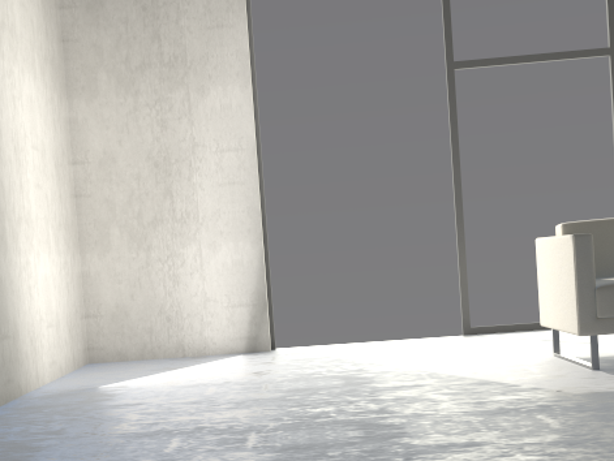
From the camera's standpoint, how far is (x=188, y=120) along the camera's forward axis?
748 cm

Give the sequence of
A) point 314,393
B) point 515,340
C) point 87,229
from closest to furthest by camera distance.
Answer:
point 314,393 → point 515,340 → point 87,229

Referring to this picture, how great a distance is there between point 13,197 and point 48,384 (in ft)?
3.46

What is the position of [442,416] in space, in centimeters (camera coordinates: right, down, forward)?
(46, 64, 397)

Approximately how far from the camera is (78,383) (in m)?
6.09

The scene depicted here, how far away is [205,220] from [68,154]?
3.20 feet

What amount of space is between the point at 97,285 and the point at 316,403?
3226 millimetres

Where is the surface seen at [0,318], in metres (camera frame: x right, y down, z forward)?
(-1.45, 0.41, 5.35)

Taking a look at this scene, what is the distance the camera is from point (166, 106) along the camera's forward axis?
7.48m

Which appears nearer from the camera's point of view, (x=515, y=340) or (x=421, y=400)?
(x=421, y=400)

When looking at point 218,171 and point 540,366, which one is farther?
point 218,171

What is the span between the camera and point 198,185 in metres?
7.47

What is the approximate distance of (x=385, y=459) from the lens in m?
3.19

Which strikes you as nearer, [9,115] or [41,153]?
[9,115]

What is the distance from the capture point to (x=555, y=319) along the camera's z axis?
18.1 feet

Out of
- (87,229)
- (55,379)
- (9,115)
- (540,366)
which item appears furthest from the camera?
(87,229)

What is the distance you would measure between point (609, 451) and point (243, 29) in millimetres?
4914

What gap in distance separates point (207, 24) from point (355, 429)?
14.0ft

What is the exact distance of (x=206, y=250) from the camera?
7455mm

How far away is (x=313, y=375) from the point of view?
5.66m

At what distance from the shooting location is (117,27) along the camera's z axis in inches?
295

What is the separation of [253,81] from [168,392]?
2869 mm

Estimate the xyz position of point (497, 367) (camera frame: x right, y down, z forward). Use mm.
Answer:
(883, 644, 5454)
